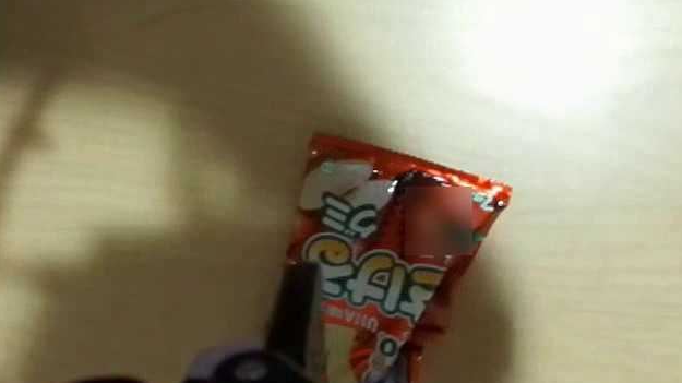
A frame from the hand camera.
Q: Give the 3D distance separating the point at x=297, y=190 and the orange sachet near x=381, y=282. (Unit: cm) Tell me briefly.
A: ~6.3cm
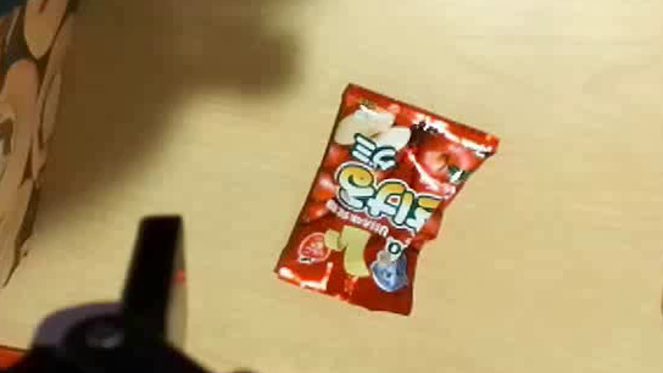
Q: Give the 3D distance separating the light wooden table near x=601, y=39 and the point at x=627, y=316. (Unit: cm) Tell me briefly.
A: ~19.7cm
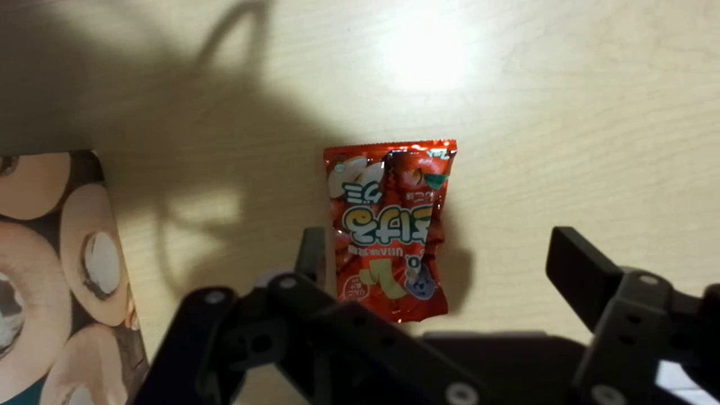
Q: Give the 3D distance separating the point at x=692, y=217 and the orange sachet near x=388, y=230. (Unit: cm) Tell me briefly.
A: ~24.1cm
